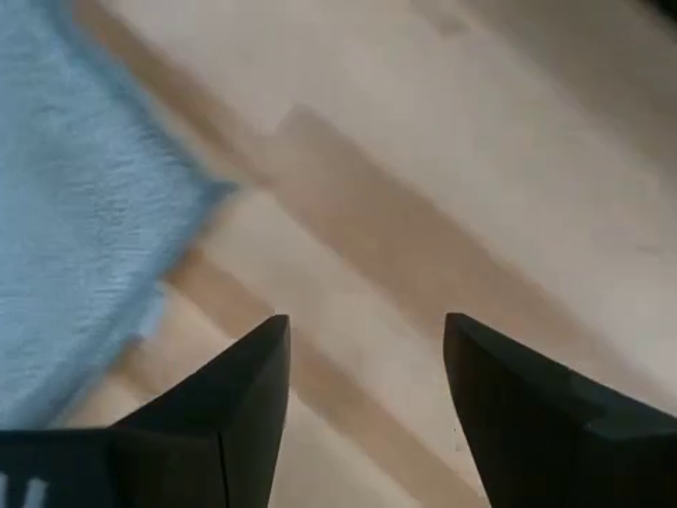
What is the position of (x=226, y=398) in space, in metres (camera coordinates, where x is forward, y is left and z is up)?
(0.066, 0.016, -0.021)

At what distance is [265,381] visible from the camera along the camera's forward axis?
80 mm

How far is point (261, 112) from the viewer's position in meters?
0.132

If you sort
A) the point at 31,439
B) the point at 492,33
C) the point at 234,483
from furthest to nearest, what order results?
1. the point at 492,33
2. the point at 234,483
3. the point at 31,439

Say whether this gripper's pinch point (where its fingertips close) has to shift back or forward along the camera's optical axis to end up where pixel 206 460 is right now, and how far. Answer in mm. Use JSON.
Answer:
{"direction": "back", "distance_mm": 56}

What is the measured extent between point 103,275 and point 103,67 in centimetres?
6.6

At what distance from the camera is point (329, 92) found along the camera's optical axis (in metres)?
0.128

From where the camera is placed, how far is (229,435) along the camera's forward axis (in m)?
0.061

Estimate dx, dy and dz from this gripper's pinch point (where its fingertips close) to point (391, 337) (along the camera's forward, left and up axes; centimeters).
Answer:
(2.9, -0.8, -0.6)

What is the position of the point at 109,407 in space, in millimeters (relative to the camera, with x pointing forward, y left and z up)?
(160, 82, -55)

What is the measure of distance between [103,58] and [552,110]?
130mm

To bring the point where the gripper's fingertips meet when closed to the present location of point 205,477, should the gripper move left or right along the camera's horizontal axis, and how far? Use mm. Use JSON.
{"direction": "left", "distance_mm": 23}

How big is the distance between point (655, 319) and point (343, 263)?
3.40 inches

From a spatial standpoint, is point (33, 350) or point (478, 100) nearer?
point (478, 100)

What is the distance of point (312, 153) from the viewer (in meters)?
0.132

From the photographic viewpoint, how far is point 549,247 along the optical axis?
4.96 inches

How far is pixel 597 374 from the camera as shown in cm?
13.0

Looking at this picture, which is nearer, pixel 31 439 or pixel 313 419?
pixel 31 439

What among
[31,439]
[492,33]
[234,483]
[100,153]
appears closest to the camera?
[31,439]

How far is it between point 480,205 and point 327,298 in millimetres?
51

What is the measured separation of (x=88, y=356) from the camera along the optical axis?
15.8 cm

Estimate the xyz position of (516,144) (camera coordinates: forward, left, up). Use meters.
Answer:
(0.122, -0.047, 0.029)

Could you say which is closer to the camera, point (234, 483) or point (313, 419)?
point (234, 483)

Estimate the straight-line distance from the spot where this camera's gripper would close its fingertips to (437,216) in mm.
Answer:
41

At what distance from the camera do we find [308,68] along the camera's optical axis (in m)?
0.127

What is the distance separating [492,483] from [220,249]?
0.320ft

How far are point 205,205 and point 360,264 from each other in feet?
0.167
